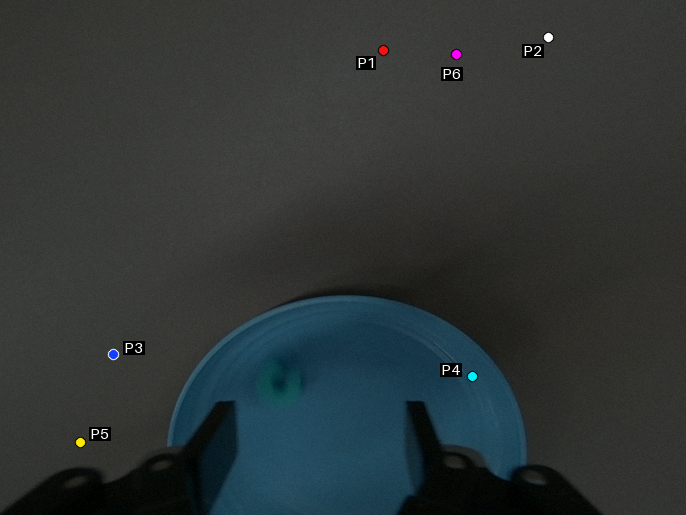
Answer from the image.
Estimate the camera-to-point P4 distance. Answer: 22.8 cm
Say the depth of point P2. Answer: 20.9 cm
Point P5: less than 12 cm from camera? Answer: Nope
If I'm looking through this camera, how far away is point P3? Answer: 24.2 cm
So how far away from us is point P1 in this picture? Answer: 21.0 cm
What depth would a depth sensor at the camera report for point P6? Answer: 21.1 cm
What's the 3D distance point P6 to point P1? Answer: 3.7 cm
